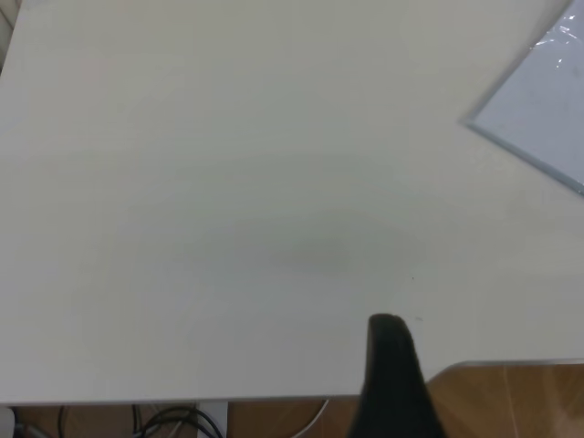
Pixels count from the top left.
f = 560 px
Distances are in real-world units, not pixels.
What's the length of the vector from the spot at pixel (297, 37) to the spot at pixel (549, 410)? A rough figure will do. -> 112 cm
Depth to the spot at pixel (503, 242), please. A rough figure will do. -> 50 cm
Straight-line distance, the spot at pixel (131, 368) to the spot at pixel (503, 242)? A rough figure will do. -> 34 cm
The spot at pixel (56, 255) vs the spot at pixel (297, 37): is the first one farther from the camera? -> No
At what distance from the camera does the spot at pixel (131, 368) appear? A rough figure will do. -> 46 cm
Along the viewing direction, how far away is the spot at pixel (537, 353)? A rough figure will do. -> 46 cm
